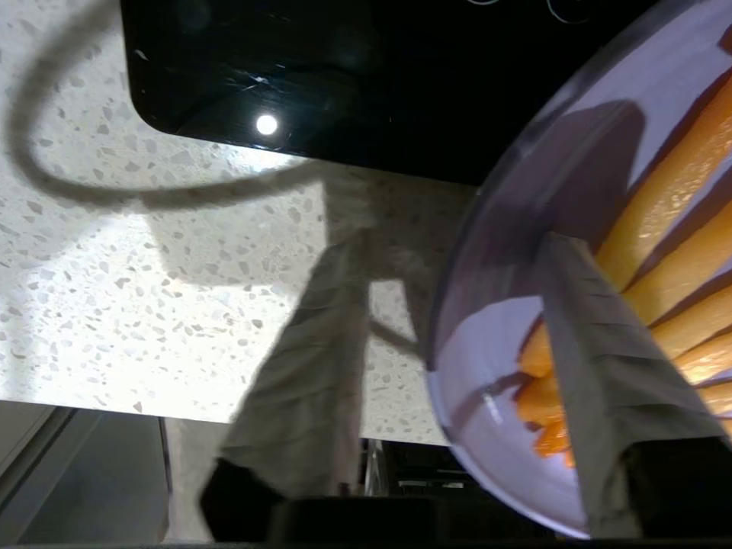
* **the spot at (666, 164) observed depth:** 114 mm
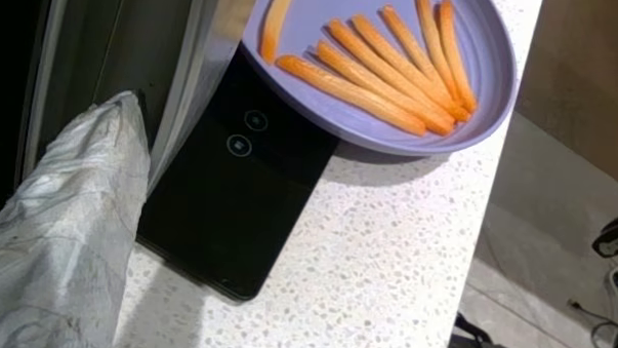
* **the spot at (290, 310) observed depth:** 313 mm
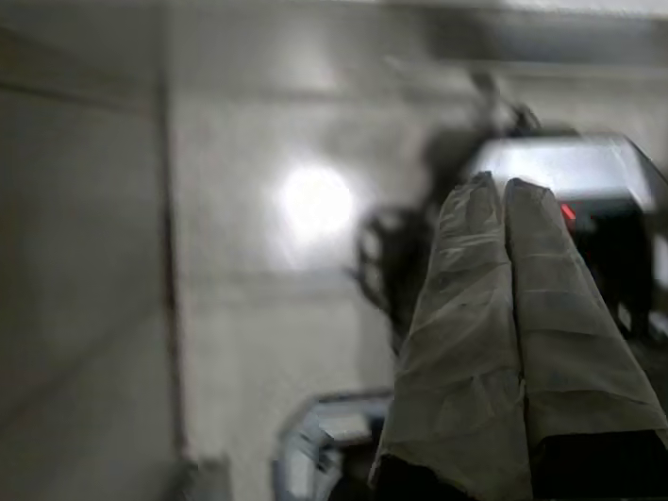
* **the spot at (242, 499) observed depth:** 1292 mm
